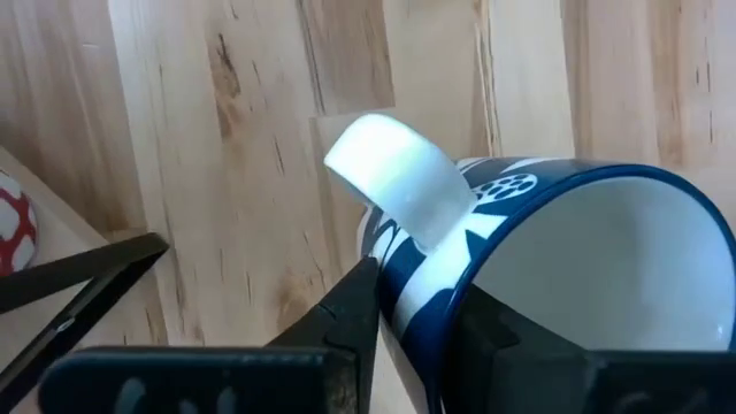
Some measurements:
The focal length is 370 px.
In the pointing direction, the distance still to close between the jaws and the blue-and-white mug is 1.3 centimeters.
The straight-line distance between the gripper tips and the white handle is 3.7 centimeters.
